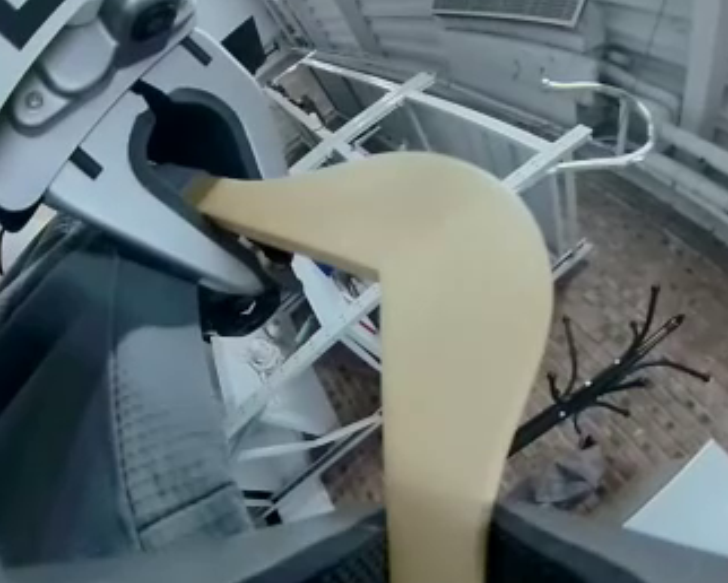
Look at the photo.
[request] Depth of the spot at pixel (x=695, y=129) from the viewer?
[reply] Approximately 95.6 centimetres.
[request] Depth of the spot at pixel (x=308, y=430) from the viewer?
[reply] Approximately 126.1 centimetres.
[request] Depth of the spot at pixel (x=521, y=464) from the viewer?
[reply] Approximately 108.0 centimetres.
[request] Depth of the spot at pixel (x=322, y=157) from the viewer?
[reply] Approximately 158.2 centimetres.
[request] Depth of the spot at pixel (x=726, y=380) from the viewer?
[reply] Approximately 78.0 centimetres.
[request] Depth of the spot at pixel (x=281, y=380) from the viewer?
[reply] Approximately 96.4 centimetres.
